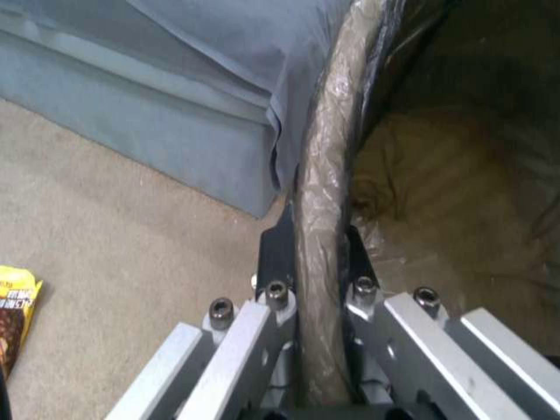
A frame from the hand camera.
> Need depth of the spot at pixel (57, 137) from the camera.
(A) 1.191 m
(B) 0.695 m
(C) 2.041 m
B
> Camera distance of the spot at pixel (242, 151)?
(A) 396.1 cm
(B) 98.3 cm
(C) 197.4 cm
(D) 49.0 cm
D
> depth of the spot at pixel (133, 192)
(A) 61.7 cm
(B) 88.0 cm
A
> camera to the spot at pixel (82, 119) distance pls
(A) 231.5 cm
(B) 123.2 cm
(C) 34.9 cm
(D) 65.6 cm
D
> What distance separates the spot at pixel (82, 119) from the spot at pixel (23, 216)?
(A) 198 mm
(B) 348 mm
A
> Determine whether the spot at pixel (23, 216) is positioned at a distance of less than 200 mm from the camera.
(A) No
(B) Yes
A
